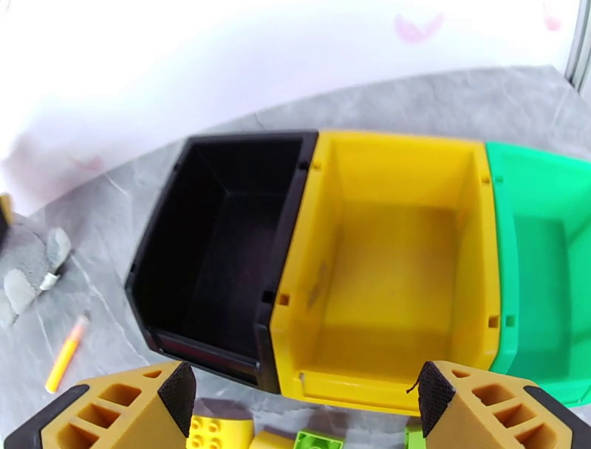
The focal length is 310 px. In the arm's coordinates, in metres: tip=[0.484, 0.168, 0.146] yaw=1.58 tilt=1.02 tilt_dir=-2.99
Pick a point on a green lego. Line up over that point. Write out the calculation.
Green lego: pixel (306, 440)
Spot straight below the gripper: (342, 384)
Offset right in the picture ≈ -0.028 m
Offset up in the picture ≈ -0.042 m
Picture right, in the arm's axes = (cos(yaw), sin(yaw)) = (cos(1.58), sin(1.58)) = (-0.009, 1.000)
Picture up, in the arm's axes = (-sin(yaw), cos(yaw)) = (-1.000, -0.009)
Move = offset right × picture right + offset up × picture up = -0.028 × (-0.009, 1.000) + (-0.042) × (-1.000, -0.009) = (0.042, -0.028) m
Target = tip + move = (0.484, 0.168) + (0.042, -0.028) = (0.526, 0.140) m
Length of the move = √(0.042² + (-0.028)²) = 0.050 m
Lined up to begin with (within 0.02 m)? 0.050 ≥ 0.02, so no
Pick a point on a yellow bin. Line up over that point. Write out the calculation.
Yellow bin: pixel (388, 287)
Spot straight below the gripper: (342, 384)
Offset right in the picture ≈ 0.034 m
Offset up in the picture ≈ 0.071 m
Picture right, in the arm's axes = (cos(yaw), sin(yaw)) = (cos(1.58), sin(1.58)) = (-0.009, 1.000)
Picture up, in the arm's axes = (-sin(yaw), cos(yaw)) = (-1.000, -0.009)
Move = offset right × picture right + offset up × picture up = 0.034 × (-0.009, 1.000) + 0.071 × (-1.000, -0.009) = (-0.071, 0.033) m
Target = tip + move = (0.484, 0.168) + (-0.071, 0.033) = (0.413, 0.201) m
Length of the move = √((-0.071)² + 0.033²) = 0.078 m
Lined up to begin with (within 0.02 m)? 0.078 ≥ 0.02, so no
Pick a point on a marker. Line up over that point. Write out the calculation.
Marker: pixel (69, 348)
Spot straight below the gripper: (342, 384)
Offset right in the picture ≈ -0.315 m
Offset up in the picture ≈ 0.006 m
Picture right, in the arm's axes = (cos(yaw), sin(yaw)) = (cos(1.58), sin(1.58)) = (-0.009, 1.000)
Picture up, in the arm's axes = (-sin(yaw), cos(yaw)) = (-1.000, -0.009)
Move = offset right × picture right + offset up × picture up = -0.315 × (-0.009, 1.000) + 0.006 × (-1.000, -0.009) = (-0.003, -0.315) m
Target = tip + move = (0.484, 0.168) + (-0.003, -0.315) = (0.481, -0.147) m
Length of the move = √((-0.003)² + (-0.315)²) = 0.315 m
Lined up to begin with (within 0.02 m)? 0.315 ≥ 0.02, so no
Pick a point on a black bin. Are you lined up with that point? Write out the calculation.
Black bin: pixel (204, 278)
Spot straight below the gripper: (342, 384)
Offset right in the picture ≈ -0.125 m
Offset up in the picture ≈ 0.093 m
Picture right, in the arm's axes = (cos(yaw), sin(yaw)) = (cos(1.58), sin(1.58)) = (-0.009, 1.000)
Picture up, in the arm's axes = (-sin(yaw), cos(yaw)) = (-1.000, -0.009)
Move = offset right × picture right + offset up × picture up = -0.125 × (-0.009, 1.000) + 0.093 × (-1.000, -0.009) = (-0.092, -0.126) m
Target = tip + move = (0.484, 0.168) + (-0.092, -0.126) = (0.392, 0.042) m
Length of the move = √((-0.092)² + (-0.126)²) = 0.156 m
Lined up (within 0.02 m)? 0.156 ≥ 0.02, so no
